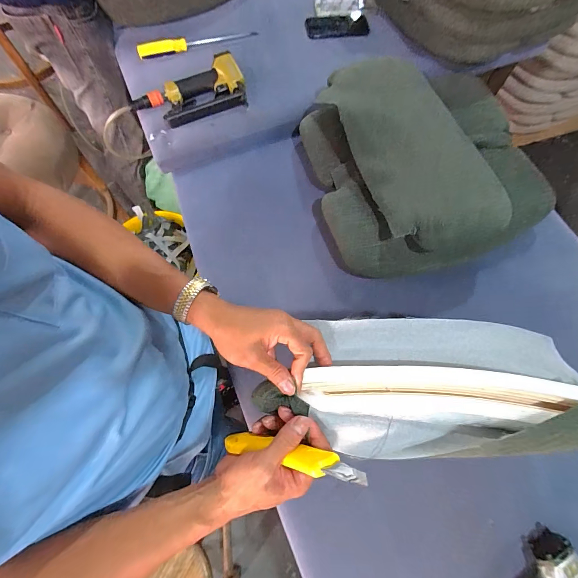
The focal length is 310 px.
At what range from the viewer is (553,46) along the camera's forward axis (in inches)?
45.94

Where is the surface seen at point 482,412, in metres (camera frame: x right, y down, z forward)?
(0.204, 0.130, 0.332)

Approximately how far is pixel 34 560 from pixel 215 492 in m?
0.155

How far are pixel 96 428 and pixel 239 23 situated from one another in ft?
3.171

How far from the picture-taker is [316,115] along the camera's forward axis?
0.669 metres

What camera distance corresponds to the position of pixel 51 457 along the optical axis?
233 mm

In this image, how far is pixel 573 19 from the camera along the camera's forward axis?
743 millimetres

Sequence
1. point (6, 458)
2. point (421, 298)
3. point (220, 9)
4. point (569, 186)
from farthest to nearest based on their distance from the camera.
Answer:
1. point (569, 186)
2. point (220, 9)
3. point (421, 298)
4. point (6, 458)

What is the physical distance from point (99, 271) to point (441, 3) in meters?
0.881

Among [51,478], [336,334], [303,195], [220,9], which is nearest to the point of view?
[51,478]

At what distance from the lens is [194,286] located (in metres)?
0.340

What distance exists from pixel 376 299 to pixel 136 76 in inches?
32.82

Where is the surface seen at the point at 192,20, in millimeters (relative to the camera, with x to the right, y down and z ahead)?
(-251, -699, 818)

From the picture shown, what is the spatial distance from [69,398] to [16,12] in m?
0.915

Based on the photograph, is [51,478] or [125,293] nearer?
[51,478]

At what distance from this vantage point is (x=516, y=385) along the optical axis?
1.111ft

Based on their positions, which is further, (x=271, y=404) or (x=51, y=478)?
(x=271, y=404)

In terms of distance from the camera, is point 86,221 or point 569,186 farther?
point 569,186

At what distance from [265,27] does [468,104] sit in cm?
54.6

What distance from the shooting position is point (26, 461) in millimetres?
215

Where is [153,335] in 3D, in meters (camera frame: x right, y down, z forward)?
(-0.154, 0.052, 0.356)

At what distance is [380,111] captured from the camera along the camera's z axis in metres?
0.598

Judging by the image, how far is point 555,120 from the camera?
149.8cm
